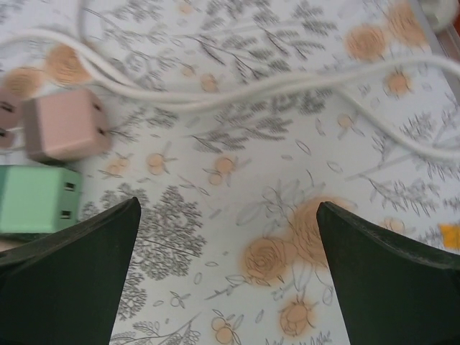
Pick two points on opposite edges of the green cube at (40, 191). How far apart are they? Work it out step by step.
Physical span ≈ 4.0 cm
Edge pixels: (40, 166), (40, 233)
Apparent span = 233 - 166 = 67 px
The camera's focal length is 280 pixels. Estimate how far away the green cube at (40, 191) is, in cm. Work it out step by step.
Depth = focal length · physical span / apparent span = 280 · 4.0 / 67 = 16.7 cm
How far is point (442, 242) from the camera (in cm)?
18.0
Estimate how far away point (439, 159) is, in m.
0.19
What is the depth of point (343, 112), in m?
0.20
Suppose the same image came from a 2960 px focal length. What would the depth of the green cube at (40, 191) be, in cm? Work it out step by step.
Depth = focal length · physical span / apparent span = 2960 · 4.0 / 67 = 176.7 cm
